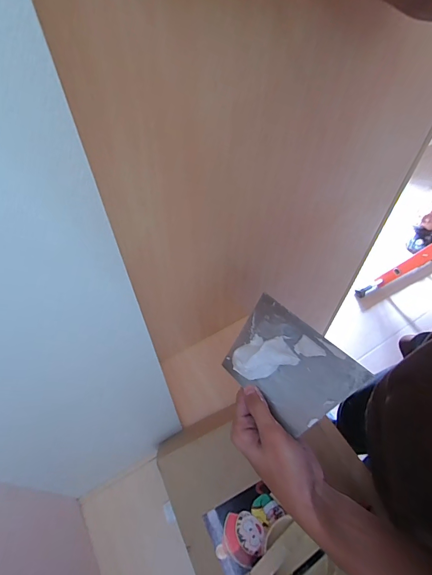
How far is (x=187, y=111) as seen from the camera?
12.39 inches

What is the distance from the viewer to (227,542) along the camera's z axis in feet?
1.42

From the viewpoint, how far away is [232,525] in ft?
1.45

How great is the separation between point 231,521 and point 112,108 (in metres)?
0.51

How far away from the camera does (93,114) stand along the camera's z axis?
0.28 m

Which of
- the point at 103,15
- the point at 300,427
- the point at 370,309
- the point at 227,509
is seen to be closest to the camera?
the point at 103,15

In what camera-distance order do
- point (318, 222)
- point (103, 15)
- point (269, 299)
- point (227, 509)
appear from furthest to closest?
point (318, 222) → point (227, 509) → point (269, 299) → point (103, 15)

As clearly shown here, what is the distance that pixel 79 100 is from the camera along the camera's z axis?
0.871 feet

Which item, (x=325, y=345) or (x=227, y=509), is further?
(x=227, y=509)

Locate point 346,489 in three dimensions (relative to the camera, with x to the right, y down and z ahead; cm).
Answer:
(19.0, 29.3, 48.3)

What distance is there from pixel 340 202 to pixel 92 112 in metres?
0.44

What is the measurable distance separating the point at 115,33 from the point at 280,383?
339 mm

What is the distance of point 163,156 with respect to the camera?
0.34 m

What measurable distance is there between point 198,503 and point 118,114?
1.576ft

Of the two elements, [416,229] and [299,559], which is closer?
[299,559]

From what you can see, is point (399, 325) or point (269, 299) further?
point (399, 325)

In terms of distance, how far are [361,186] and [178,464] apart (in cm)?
53.3

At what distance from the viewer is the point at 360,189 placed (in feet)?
1.88

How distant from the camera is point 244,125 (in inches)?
14.09

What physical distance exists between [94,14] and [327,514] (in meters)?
0.46

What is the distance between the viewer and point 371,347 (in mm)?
1511

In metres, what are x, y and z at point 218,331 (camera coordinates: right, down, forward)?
(0.004, 0.089, 0.672)

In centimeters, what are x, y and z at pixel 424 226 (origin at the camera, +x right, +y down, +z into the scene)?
(89.3, -26.2, 142.4)
